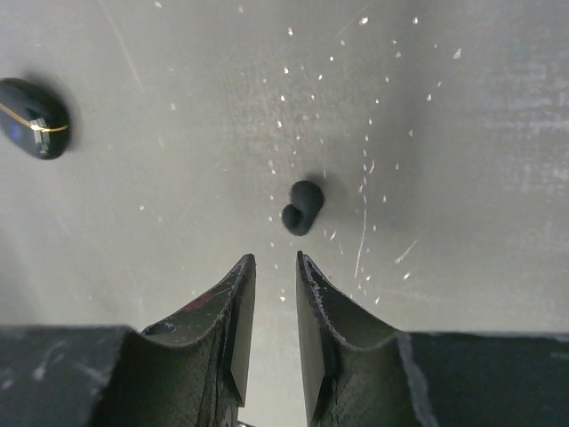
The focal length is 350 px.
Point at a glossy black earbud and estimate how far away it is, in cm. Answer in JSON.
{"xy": [307, 196], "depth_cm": 16.5}
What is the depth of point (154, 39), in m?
0.18
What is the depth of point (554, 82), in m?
0.11
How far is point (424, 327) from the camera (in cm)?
17.3
